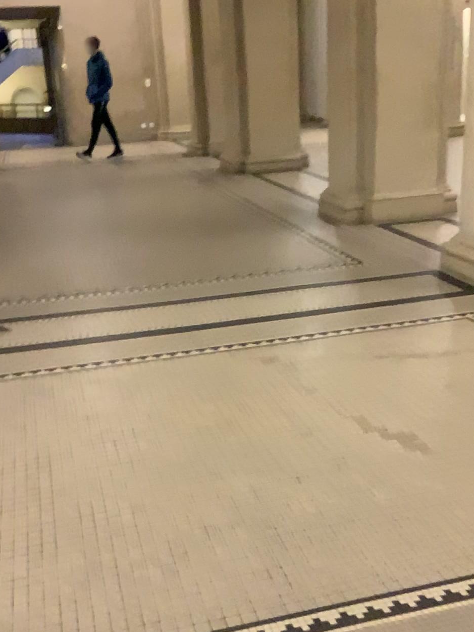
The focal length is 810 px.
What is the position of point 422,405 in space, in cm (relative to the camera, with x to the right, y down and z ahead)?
(81, 39, 352)

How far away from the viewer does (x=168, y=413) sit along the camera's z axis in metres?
3.58

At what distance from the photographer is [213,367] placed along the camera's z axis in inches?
161

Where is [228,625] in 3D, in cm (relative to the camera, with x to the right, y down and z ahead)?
(-2, 85, 219)

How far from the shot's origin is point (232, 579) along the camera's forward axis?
7.82ft

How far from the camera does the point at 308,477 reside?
9.70 feet

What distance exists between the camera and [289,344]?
4.38m

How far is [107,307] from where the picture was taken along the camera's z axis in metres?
5.03

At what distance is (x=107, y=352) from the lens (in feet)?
14.4

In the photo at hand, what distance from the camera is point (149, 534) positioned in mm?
2640

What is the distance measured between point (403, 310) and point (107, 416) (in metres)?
2.07

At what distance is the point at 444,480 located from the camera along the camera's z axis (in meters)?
2.88

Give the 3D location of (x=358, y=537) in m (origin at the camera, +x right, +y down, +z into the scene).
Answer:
(0.39, 0.71, 2.56)
